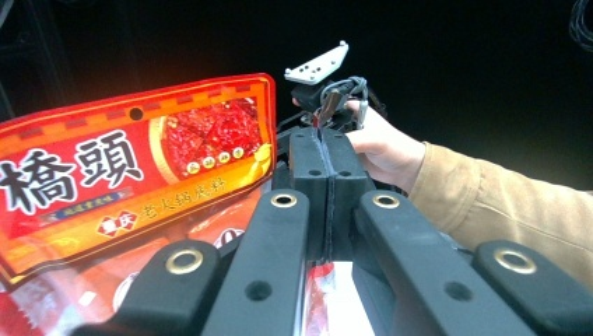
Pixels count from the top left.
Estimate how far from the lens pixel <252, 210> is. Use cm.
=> 24.0 cm
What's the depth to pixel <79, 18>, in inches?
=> 42.3 in
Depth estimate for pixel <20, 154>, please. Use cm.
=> 15.6 cm
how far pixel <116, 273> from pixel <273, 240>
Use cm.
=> 17.6 cm
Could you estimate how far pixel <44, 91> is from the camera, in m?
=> 1.136 m
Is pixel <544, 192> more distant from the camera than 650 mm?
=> nope
